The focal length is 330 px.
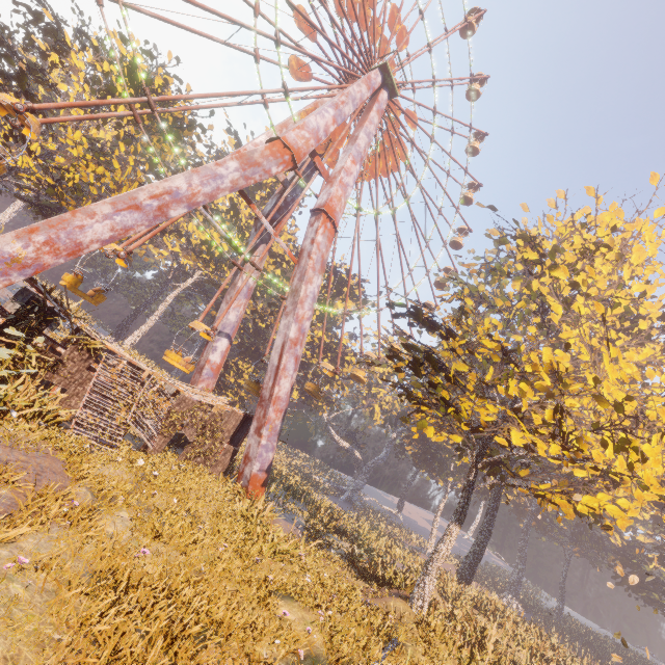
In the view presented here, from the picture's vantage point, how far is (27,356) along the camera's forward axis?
456 inches

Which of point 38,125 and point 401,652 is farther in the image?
point 38,125

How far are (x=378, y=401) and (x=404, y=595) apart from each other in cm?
4981

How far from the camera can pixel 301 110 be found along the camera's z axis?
23.1 m

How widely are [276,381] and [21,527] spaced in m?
11.8

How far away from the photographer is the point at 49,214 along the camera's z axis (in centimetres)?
2466

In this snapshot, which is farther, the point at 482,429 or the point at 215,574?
the point at 482,429

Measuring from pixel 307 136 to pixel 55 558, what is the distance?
61.2 ft

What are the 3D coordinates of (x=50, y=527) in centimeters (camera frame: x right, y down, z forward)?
(-609, 421, 718)

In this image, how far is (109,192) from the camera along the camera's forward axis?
941 inches

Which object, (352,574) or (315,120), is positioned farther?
(315,120)

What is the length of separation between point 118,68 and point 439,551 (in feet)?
81.5

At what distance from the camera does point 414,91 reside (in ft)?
99.7

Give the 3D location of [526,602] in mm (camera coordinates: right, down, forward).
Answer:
(25771, 35859, 44219)

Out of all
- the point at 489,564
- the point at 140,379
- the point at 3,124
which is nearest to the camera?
the point at 140,379

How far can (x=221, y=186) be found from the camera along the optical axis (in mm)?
14039

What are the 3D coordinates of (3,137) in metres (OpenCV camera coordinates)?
(-16.80, -9.95, 16.98)

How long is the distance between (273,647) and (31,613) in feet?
16.7

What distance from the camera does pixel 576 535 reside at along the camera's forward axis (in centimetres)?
4431

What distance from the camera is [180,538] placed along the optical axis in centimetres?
951

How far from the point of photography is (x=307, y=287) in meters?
18.4

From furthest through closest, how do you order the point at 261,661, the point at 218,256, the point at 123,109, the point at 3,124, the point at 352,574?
the point at 218,256, the point at 123,109, the point at 3,124, the point at 352,574, the point at 261,661

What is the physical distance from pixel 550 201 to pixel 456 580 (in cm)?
2483
